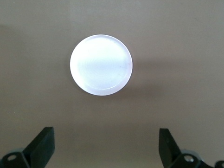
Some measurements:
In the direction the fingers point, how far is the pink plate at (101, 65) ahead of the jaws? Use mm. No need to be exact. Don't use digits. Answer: Three hundred eighty-nine millimetres.
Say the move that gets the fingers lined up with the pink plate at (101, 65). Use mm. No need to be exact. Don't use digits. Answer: Left by forty-three millimetres, up by twenty-one millimetres.
